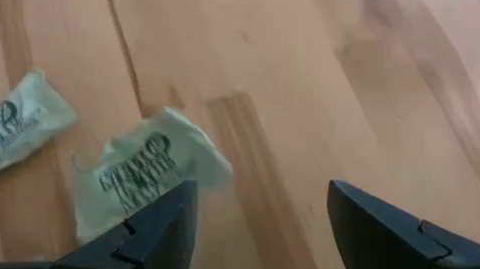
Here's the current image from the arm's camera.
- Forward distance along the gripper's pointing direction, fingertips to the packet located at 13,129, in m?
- 0.014 meters.
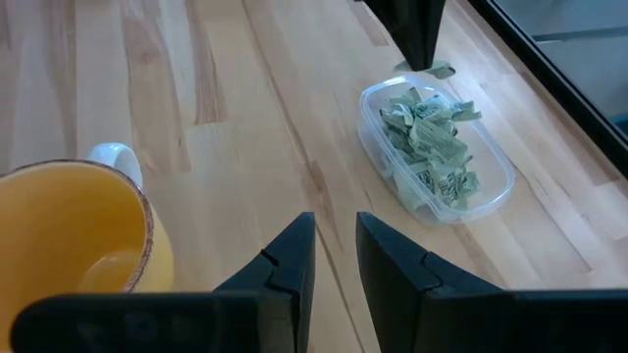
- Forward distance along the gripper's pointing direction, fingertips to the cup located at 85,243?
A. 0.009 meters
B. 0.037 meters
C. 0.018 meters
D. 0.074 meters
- D
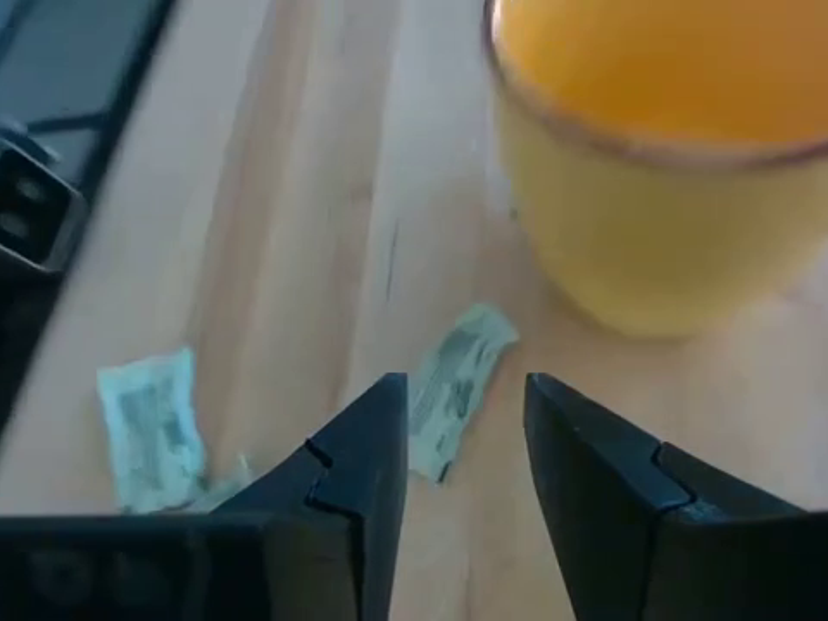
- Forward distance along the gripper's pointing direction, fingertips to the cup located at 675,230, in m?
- 0.007 meters.
